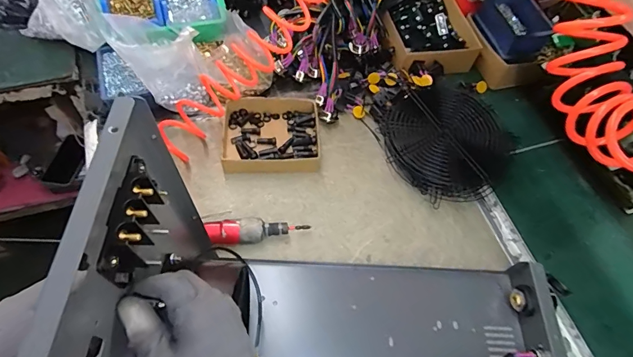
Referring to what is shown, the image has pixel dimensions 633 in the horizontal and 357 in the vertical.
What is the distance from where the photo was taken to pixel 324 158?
0.728m

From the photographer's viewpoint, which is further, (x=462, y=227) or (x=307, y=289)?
(x=462, y=227)

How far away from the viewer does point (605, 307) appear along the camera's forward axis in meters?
0.617

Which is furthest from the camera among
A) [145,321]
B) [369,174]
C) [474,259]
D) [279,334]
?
[369,174]

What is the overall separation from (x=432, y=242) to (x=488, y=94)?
0.391 meters

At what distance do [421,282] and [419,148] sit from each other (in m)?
0.223

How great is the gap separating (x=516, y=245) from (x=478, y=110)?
255 mm

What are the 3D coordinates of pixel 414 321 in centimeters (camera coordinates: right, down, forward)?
(14.8, 21.6, 59.0)

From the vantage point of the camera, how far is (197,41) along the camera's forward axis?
2.677 ft

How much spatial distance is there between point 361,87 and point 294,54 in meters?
0.151

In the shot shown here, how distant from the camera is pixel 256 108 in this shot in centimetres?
76.2

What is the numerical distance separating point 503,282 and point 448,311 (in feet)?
0.355

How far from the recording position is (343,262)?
629mm

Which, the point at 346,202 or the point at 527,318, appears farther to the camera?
the point at 346,202

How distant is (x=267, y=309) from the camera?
1.916 feet

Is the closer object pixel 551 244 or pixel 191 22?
pixel 551 244

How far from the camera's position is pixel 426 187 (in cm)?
67.9

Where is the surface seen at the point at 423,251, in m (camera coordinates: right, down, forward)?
(0.176, 0.120, 0.643)

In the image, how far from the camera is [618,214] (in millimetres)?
727

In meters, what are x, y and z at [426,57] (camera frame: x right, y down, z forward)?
(0.229, -0.251, 0.805)

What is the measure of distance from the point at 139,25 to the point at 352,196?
1.747ft

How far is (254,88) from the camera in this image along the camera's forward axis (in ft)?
2.523

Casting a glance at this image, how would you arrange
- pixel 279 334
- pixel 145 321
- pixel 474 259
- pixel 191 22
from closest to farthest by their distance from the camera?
pixel 145 321 → pixel 279 334 → pixel 474 259 → pixel 191 22
